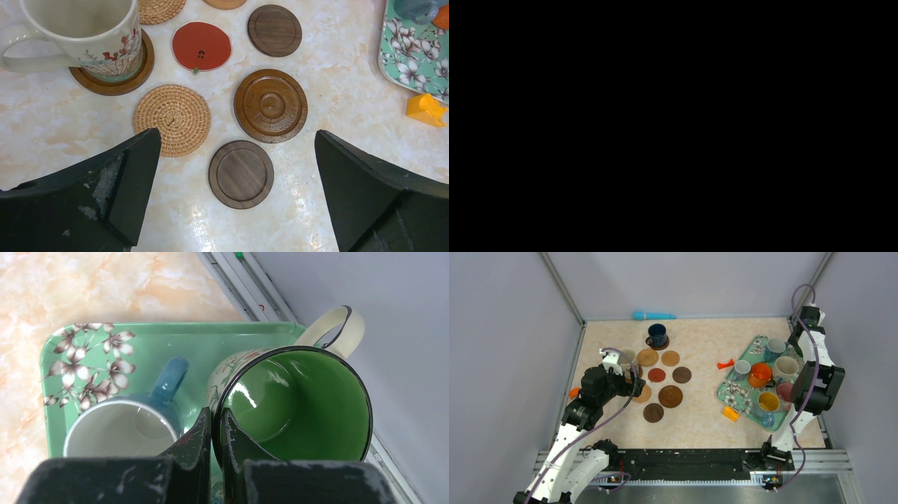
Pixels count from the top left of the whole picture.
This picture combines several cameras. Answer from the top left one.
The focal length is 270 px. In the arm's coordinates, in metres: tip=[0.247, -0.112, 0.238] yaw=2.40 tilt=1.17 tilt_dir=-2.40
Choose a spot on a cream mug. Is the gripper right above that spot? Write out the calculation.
Cream mug: at (78, 8)
Where the gripper would land: (202, 164)
Offset right in the picture: about -0.148 m
Offset up in the picture: about 0.157 m
Picture right, in the arm's axes = (cos(yaw), sin(yaw)) = (cos(2.40), sin(2.40)) = (-0.737, 0.675)
Picture up, in the arm's axes = (-sin(yaw), cos(yaw)) = (-0.675, -0.737)
Move = offset right * picture right + offset up * picture up = -0.148 * (-0.737, 0.675) + 0.157 * (-0.675, -0.737) = (0.003, -0.216) m
New position = tip + move = (0.247, -0.112) + (0.003, -0.216) = (0.250, -0.328) m
Distance to move = sqrt(0.003^2 + (-0.216)^2) = 0.216 m
Lined up (within 0.02 m)? 0.216 >= 0.02, so no
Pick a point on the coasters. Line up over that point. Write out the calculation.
Coasters: at (270, 104)
Where the gripper would land: (202, 164)
Offset right in the picture: about 0.096 m
Offset up in the picture: about 0.085 m
Picture right, in the arm's axes = (cos(yaw), sin(yaw)) = (cos(2.40), sin(2.40)) = (-0.737, 0.675)
Picture up, in the arm's axes = (-sin(yaw), cos(yaw)) = (-0.675, -0.737)
Move = offset right * picture right + offset up * picture up = 0.096 * (-0.737, 0.675) + 0.085 * (-0.675, -0.737) = (-0.128, 0.002) m
New position = tip + move = (0.247, -0.112) + (-0.128, 0.002) = (0.119, -0.110) m
Distance to move = sqrt((-0.128)^2 + 0.002^2) = 0.128 m
Lined up to begin with (within 0.02 m)? 0.128 >= 0.02, so no
